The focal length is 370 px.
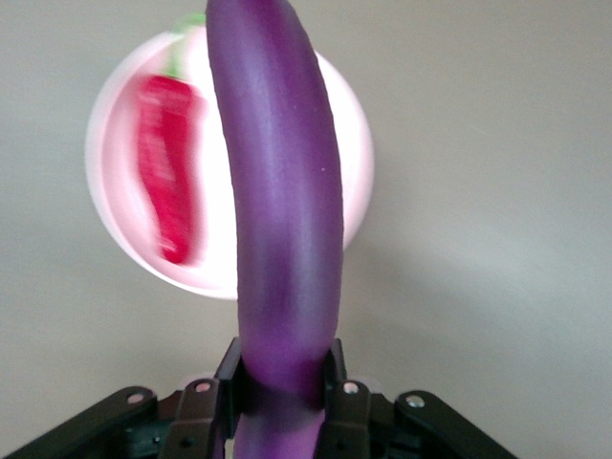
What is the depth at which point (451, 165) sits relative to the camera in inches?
11.90

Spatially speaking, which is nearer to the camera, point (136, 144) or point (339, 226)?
point (339, 226)

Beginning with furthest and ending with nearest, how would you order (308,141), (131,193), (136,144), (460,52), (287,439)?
1. (460,52)
2. (131,193)
3. (136,144)
4. (287,439)
5. (308,141)

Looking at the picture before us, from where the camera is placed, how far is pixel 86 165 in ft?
0.952

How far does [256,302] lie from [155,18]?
0.274m

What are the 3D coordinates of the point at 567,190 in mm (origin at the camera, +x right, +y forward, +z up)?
(216, 307, 36)

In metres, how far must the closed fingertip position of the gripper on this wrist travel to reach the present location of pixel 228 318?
0.147

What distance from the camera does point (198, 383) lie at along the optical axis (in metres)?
0.120

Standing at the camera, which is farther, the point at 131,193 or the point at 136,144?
the point at 131,193

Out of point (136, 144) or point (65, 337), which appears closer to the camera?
point (136, 144)

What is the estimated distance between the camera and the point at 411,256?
0.997 feet

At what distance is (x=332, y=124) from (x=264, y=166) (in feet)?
0.083

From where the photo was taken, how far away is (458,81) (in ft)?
0.983

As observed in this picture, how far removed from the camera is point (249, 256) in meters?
0.117

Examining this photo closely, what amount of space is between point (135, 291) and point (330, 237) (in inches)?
9.29

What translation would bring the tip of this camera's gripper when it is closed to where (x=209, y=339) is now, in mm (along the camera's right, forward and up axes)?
(-70, 136, -24)

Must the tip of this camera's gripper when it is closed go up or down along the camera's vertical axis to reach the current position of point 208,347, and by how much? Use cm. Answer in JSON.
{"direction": "down", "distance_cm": 3.0}

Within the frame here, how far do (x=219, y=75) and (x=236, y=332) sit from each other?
234 mm

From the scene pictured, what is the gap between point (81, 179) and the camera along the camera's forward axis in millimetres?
290

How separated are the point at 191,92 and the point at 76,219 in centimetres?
13.8

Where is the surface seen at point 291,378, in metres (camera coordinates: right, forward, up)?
(-0.006, 0.127, -0.050)

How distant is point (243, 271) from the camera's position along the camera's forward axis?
0.395ft

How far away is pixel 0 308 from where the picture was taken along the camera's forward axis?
29.1 cm

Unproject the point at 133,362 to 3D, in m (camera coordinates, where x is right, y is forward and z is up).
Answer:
(-0.142, 0.298, -0.105)

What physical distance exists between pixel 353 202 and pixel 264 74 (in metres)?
0.183

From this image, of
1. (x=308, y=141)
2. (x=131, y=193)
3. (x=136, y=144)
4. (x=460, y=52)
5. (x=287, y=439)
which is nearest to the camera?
(x=308, y=141)

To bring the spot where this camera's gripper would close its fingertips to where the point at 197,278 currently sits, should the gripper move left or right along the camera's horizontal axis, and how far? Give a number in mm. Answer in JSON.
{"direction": "left", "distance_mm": 74}
